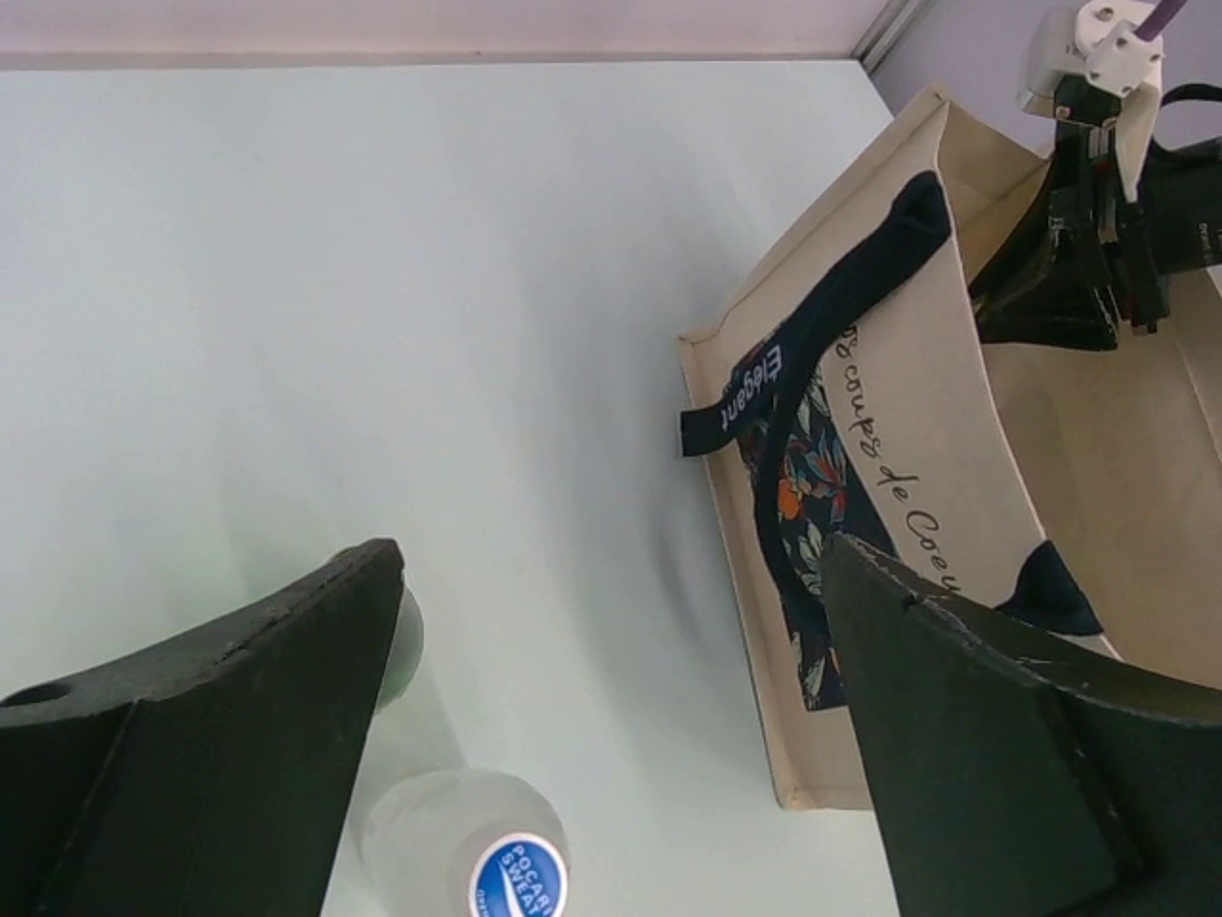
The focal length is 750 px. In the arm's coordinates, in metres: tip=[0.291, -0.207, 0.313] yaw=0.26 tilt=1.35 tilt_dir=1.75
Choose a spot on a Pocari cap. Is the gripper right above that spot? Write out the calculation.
Pocari cap: at (516, 875)
Spot straight below the gripper: (422, 726)
Offset right in the picture ≈ 0.009 m
Offset up in the picture ≈ -0.062 m
Picture right, in the arm's axes = (cos(yaw), sin(yaw)) = (cos(0.26), sin(0.26)) = (0.966, 0.257)
Picture up, in the arm's axes = (-sin(yaw), cos(yaw)) = (-0.257, 0.966)
Move = offset right × picture right + offset up × picture up = 0.009 × (0.966, 0.257) + (-0.062) × (-0.257, 0.966) = (0.025, -0.058) m
Target = tip + move = (0.291, -0.207) + (0.025, -0.058) = (0.316, -0.265) m
Distance to move = √(0.025² + (-0.058)²) = 0.063 m
Lined up (within 0.02 m)? 0.063 ≥ 0.02, so no
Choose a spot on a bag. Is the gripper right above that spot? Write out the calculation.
Bag: at (917, 459)
Spot straight below the gripper: (422, 726)
Offset right in the picture ≈ 0.185 m
Offset up in the picture ≈ 0.100 m
Picture right, in the arm's axes = (cos(yaw), sin(yaw)) = (cos(0.26), sin(0.26)) = (0.966, 0.257)
Picture up, in the arm's axes = (-sin(yaw), cos(yaw)) = (-0.257, 0.966)
Move = offset right × picture right + offset up × picture up = 0.185 × (0.966, 0.257) + 0.100 × (-0.257, 0.966) = (0.153, 0.144) m
Target = tip + move = (0.291, -0.207) + (0.153, 0.144) = (0.444, -0.063) m
Distance to move = √(0.153² + 0.144²) = 0.210 m
Lined up (within 0.02 m)? 0.210 ≥ 0.02, so no
